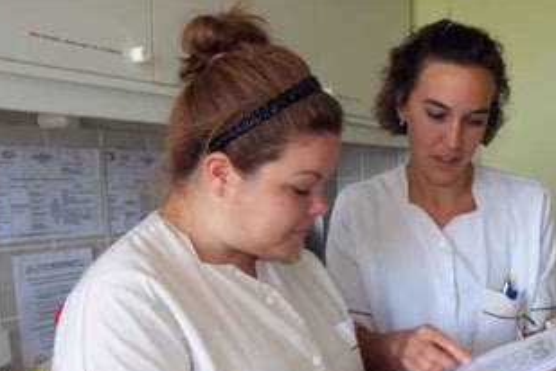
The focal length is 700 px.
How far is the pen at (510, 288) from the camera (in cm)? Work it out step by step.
Opposite edges: (506, 276), (517, 299)
Physical size parallel to the image plane ≈ 4.6 cm
Size in pixels = √((517 − 506)² + (299 − 276)²) = 25 px
Depth = focal length × physical size / size in pixels = 700 × 4.6 / 25 = 128.8 cm
